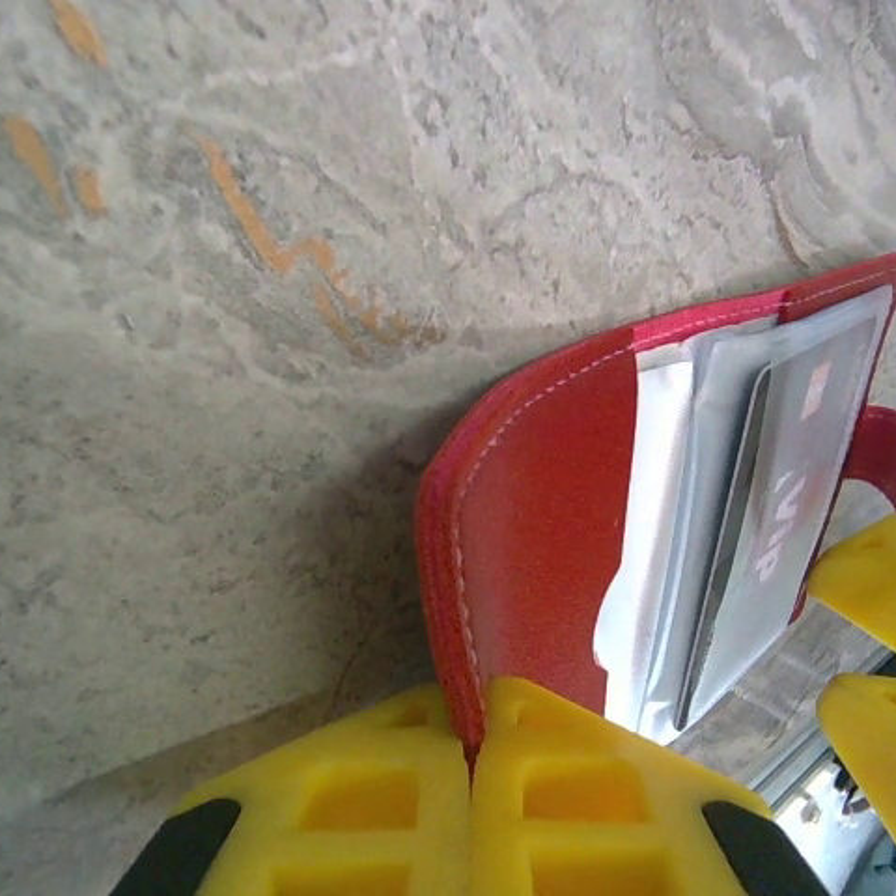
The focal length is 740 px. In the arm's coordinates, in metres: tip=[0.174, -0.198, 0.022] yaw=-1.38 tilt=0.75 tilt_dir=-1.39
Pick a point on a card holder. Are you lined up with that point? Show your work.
Card holder: at (521, 503)
Where the gripper would land if it went straight down: (400, 667)
Gap right in the image ≈ 0.017 m
Gap up in the image ≈ 0.022 m
Image right, in the arm's axes = (cos(yaw), sin(yaw)) = (cos(-1.38), sin(-1.38)) = (0.190, -0.982)
Image up, in the arm's axes = (-sin(yaw), cos(yaw)) = (0.982, 0.190)
Move = gap right × image right + gap up × image up = 0.017 × (0.190, -0.982) + 0.022 × (0.982, 0.190) = (0.025, -0.013) m
New position = tip + move = (0.174, -0.198) + (0.025, -0.013) = (0.199, -0.211) m
Length of the move = √(0.025² + (-0.013)²) = 0.028 m
Lined up (within 0.02 m)? 0.028 ≥ 0.02, so no
